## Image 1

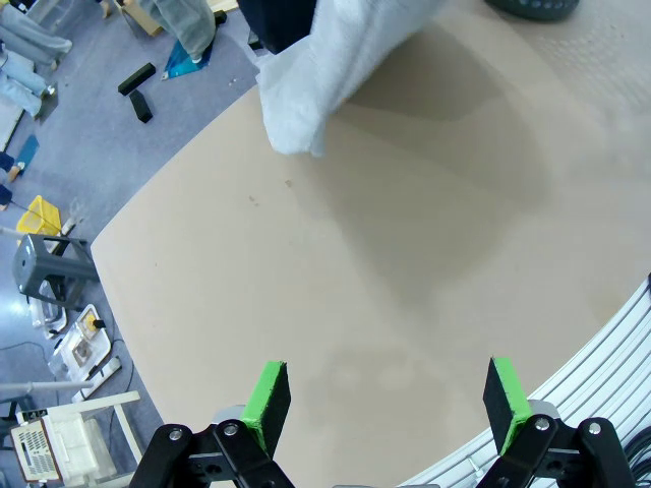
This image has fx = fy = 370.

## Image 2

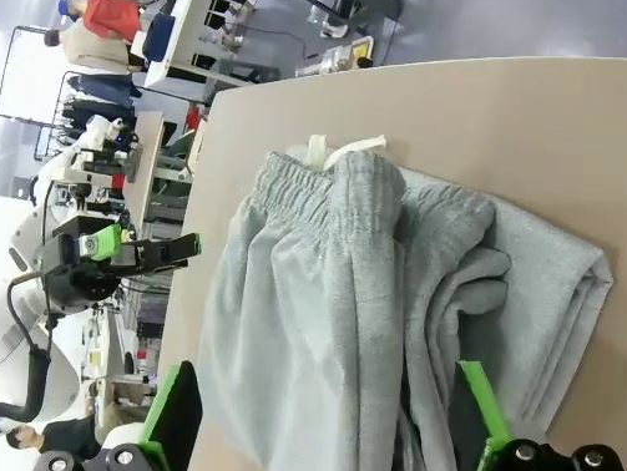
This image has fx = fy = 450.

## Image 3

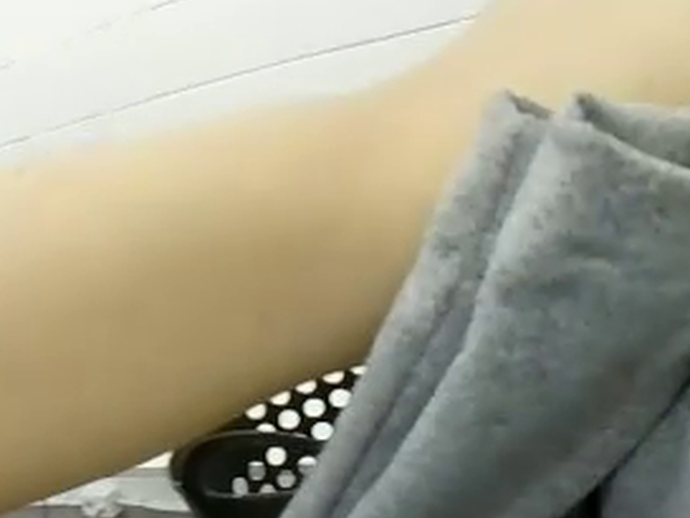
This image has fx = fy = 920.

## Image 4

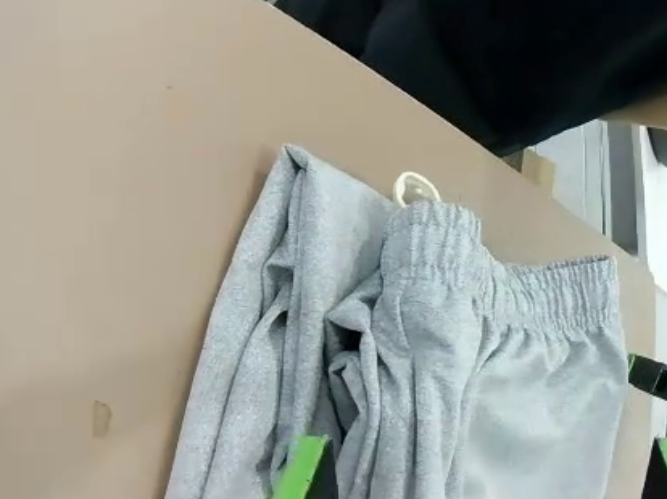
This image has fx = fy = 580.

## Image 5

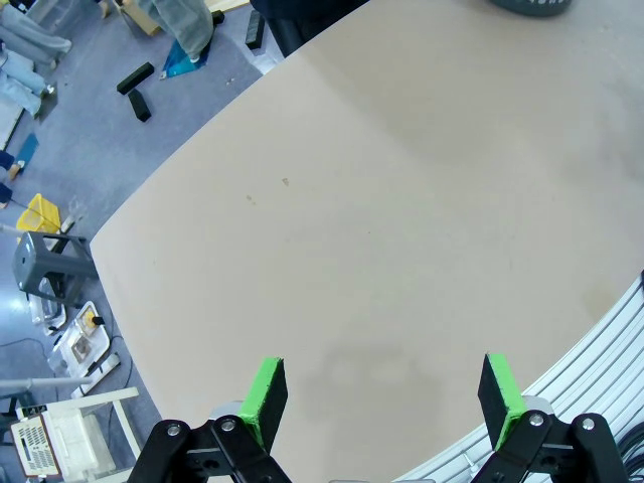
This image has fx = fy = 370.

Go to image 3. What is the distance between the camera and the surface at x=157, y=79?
~2.03m.
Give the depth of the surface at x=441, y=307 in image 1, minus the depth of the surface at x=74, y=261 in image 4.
0.22m.
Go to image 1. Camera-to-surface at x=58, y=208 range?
~1.97m.
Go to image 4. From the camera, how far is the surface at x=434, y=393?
~0.24m.
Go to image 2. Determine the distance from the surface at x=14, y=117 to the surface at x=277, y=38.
~2.72m.
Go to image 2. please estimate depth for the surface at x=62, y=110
~3.44m.
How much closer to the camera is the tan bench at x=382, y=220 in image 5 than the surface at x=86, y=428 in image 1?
0.81m.
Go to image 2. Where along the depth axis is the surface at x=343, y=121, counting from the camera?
~0.38m.
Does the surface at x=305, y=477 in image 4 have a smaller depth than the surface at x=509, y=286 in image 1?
Yes.
